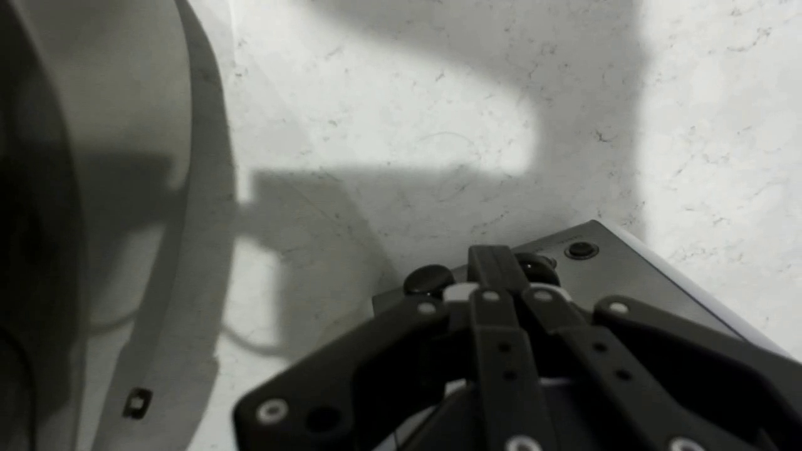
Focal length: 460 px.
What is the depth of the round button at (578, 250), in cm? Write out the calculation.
Real span ~ 1.5 cm
Opposite edges: (566, 250), (598, 250)
Span in pixels = 598 - 566 = 32 px
Distance from the camera = focal length * real span / span in pixels = 460 * 1.5 / 32 = 21.6 cm
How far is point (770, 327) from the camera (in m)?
0.350
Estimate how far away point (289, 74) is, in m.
0.215
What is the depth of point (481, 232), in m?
0.271
